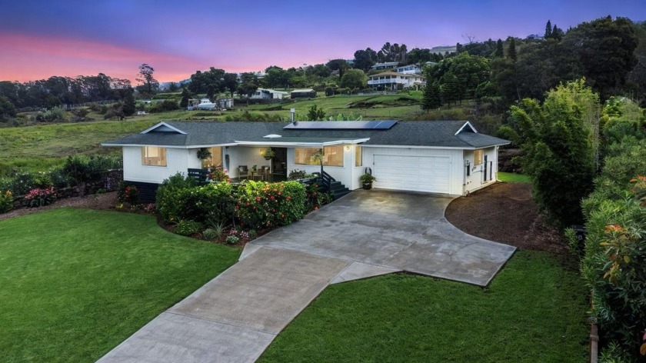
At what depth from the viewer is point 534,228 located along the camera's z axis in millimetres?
12258

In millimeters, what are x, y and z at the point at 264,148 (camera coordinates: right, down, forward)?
(-2958, -1682, 20438)

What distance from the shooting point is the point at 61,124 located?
147 ft

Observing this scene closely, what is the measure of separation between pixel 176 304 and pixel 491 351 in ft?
18.7

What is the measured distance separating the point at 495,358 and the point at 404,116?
126 ft

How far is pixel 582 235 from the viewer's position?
9.66 meters

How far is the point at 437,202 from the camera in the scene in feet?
53.0

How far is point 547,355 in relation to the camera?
5.80m

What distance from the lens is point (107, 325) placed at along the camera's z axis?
23.4ft

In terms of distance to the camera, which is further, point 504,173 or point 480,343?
point 504,173

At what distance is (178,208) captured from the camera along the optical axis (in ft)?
45.0

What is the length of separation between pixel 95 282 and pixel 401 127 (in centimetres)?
1520

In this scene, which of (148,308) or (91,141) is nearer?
(148,308)

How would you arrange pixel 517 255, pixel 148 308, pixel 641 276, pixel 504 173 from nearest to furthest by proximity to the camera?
1. pixel 641 276
2. pixel 148 308
3. pixel 517 255
4. pixel 504 173

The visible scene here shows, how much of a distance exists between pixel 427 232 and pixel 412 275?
361 cm

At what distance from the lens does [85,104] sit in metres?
68.4

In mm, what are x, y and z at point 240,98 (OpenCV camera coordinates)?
(-13639, -13766, 67062)

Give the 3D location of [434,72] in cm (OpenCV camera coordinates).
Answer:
(1548, -1506, 5625)

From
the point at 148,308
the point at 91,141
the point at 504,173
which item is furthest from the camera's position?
the point at 91,141

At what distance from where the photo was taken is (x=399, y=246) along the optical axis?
35.9 feet

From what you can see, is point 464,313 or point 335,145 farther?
point 335,145

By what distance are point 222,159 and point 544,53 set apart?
36797mm

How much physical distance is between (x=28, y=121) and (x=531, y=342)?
57765mm
